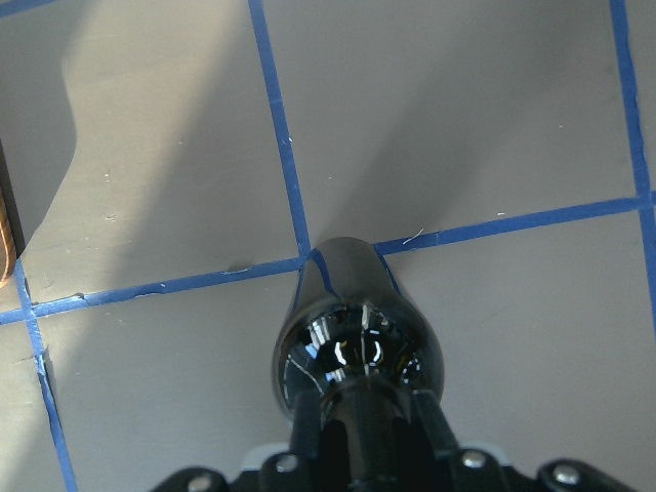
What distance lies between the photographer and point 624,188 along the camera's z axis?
1.069ft

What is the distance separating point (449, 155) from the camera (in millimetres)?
338

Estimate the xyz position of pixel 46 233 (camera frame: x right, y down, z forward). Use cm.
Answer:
(-23.4, -0.8, 38.5)

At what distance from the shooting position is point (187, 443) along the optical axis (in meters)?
0.388

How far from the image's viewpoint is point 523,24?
32.3cm

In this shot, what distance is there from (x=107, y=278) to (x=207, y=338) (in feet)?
0.314

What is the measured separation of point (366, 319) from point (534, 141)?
0.217m

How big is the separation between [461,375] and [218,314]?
0.630ft

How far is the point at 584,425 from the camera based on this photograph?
34.6 centimetres

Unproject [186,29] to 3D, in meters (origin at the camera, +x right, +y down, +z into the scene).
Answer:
(-0.111, -0.160, 0.353)

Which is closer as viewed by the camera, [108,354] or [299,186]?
[299,186]

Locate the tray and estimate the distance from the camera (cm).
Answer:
[5,231], 37.7 cm

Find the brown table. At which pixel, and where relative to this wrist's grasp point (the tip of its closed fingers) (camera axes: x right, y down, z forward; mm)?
[492, 114], offset (100, -150, 172)

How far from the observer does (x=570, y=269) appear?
0.336 metres

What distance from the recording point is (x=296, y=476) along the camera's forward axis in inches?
4.24

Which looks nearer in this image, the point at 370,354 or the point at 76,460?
the point at 370,354

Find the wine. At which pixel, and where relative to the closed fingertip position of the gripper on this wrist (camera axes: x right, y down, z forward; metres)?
(354,328), offset (-0.003, -0.027, 0.025)

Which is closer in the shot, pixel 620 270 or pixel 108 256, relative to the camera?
pixel 620 270

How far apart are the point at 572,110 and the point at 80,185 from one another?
37.2cm

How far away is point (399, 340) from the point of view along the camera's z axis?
0.187m
